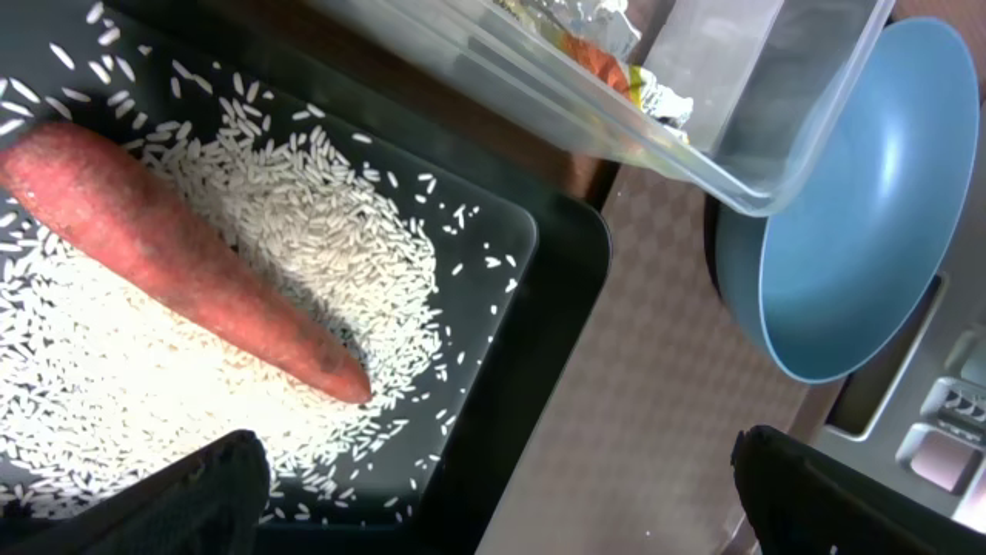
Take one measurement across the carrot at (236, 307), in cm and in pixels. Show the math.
True size ~ 12.7 cm
Edge pixels: (21, 139), (359, 402)
Apparent size = sqrt((359 - 21)**2 + (402 - 139)**2) = 428 px
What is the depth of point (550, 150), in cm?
22.1
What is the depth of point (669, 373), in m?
0.305
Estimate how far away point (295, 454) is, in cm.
20.5
